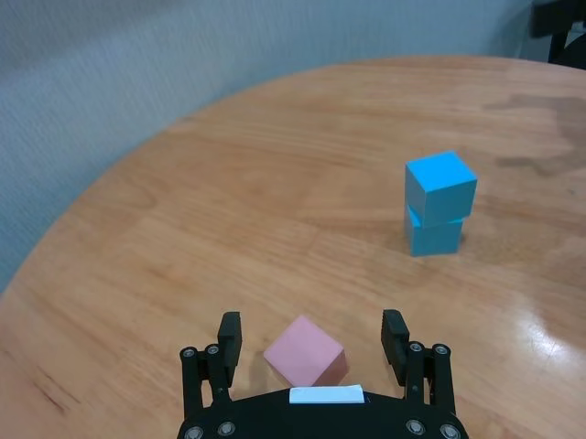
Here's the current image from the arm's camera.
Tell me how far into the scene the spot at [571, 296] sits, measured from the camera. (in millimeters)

about 202 millimeters

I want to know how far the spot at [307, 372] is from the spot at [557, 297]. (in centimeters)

about 15.1 centimeters

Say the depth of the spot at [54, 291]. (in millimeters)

about 292 millimeters

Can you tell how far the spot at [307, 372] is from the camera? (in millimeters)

about 173 millimeters

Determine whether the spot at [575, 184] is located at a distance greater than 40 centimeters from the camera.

no

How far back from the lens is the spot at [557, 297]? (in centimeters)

about 20.3 centimeters

